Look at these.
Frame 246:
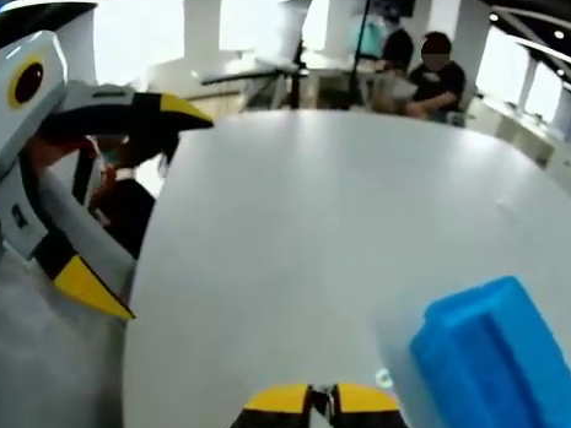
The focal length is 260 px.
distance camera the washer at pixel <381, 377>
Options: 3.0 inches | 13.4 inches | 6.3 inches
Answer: 6.3 inches
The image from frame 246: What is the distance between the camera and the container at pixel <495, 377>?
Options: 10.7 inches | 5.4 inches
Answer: 5.4 inches
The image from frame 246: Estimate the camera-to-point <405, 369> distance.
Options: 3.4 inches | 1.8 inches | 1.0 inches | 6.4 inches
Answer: 6.4 inches
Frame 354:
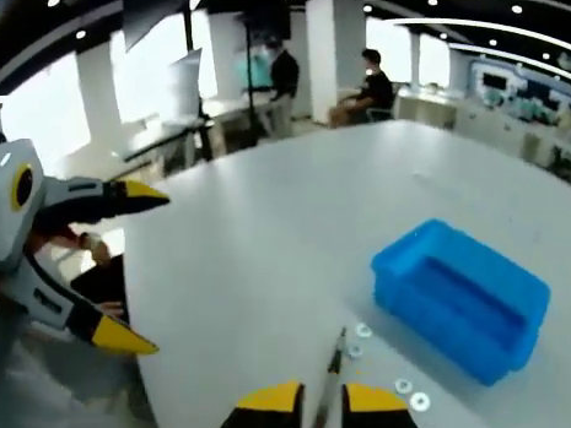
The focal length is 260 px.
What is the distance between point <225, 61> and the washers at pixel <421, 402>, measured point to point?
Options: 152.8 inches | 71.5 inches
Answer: 152.8 inches
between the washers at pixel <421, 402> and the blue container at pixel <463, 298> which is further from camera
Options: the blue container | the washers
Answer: the blue container
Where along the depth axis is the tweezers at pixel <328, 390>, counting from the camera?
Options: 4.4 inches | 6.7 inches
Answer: 6.7 inches
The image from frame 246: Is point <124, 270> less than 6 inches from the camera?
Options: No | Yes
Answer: No
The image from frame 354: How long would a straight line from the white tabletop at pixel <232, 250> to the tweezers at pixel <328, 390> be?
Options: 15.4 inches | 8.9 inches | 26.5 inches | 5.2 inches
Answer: 8.9 inches
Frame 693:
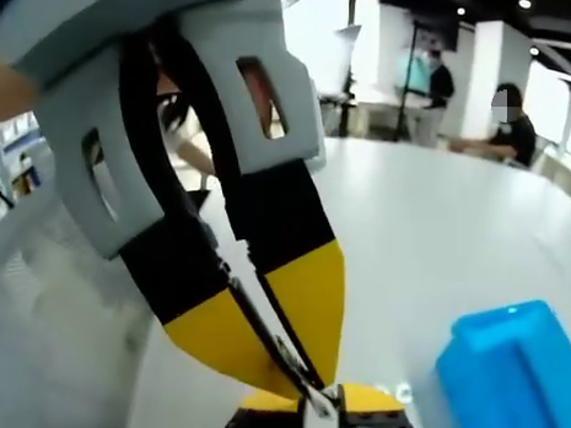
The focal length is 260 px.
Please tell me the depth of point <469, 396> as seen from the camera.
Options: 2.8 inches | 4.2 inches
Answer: 4.2 inches
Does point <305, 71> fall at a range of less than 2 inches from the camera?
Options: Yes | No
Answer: No
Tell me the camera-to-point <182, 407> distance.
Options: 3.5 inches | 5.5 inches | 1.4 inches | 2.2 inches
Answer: 5.5 inches
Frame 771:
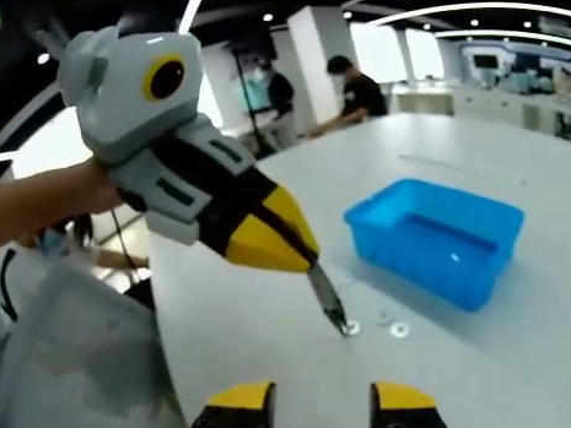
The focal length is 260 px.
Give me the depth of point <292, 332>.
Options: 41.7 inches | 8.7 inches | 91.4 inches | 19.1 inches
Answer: 8.7 inches
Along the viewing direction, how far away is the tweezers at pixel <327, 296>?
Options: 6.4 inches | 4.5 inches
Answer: 6.4 inches
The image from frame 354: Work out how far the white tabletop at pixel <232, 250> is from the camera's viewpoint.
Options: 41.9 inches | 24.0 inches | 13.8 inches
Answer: 13.8 inches
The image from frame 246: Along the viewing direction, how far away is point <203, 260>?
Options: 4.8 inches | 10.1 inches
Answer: 10.1 inches
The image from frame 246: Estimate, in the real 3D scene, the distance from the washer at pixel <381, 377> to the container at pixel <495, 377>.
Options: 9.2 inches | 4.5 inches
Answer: 4.5 inches
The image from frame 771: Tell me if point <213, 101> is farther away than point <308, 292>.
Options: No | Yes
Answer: Yes
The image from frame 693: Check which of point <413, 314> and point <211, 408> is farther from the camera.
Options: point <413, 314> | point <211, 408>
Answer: point <413, 314>
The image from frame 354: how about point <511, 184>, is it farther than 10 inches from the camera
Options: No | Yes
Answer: Yes
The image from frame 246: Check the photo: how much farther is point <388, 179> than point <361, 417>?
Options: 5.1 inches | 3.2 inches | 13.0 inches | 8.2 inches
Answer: 13.0 inches
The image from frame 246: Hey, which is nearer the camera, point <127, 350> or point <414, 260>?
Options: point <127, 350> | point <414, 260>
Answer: point <127, 350>
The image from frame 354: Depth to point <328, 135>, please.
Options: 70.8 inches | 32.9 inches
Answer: 32.9 inches
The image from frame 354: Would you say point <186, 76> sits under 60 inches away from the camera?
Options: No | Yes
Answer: Yes
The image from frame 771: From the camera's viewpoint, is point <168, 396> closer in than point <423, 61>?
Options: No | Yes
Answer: Yes
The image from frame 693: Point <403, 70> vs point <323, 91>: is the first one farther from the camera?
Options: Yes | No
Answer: Yes
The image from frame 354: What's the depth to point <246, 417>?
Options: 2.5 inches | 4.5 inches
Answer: 2.5 inches
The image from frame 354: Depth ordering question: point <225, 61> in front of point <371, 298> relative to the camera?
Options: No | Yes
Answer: No
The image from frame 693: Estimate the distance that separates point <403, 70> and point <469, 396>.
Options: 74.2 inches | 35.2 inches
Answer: 74.2 inches
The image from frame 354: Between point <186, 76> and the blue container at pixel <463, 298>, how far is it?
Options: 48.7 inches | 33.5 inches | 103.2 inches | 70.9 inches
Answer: 33.5 inches
